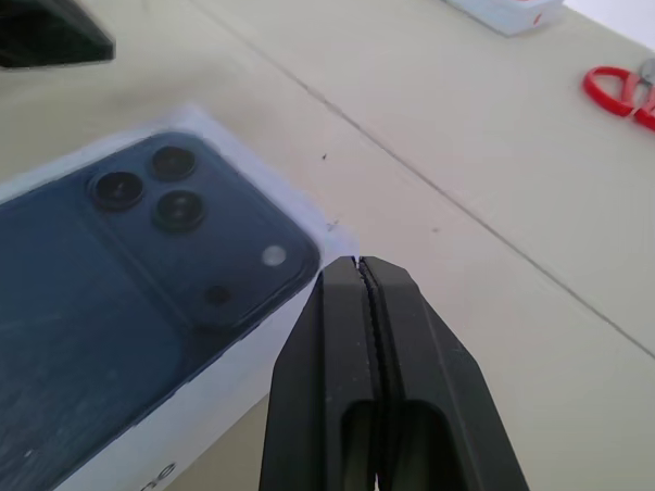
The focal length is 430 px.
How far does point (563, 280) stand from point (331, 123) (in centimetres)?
15.9

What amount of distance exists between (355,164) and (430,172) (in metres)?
0.047

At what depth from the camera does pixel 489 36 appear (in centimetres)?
39.9

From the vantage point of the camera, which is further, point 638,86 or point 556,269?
point 638,86

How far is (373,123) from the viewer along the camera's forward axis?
27.8cm

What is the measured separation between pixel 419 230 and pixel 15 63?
182 mm

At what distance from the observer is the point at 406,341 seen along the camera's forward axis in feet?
0.214

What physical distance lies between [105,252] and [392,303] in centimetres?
9.3

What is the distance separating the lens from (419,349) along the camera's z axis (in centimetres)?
6.4

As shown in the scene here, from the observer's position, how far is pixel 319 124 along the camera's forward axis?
26.5 centimetres

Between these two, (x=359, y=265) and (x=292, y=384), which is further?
(x=359, y=265)

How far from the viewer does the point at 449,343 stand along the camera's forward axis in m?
0.069

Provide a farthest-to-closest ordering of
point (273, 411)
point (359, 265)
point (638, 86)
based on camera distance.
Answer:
point (638, 86) > point (359, 265) > point (273, 411)

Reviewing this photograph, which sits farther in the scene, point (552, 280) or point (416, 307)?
point (552, 280)

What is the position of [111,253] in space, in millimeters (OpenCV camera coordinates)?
(-63, 2, 124)

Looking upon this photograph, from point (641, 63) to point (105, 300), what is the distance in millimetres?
531

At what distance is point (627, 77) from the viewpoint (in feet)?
1.269

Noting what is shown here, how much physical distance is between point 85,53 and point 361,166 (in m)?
0.150

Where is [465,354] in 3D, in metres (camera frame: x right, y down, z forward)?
(0.022, 0.017, 0.069)

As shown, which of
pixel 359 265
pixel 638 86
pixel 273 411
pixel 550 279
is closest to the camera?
pixel 273 411

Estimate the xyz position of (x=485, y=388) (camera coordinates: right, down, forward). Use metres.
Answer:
(0.023, 0.021, 0.064)

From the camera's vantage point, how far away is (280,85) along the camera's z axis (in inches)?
11.12

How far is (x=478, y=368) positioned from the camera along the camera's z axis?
0.067 meters
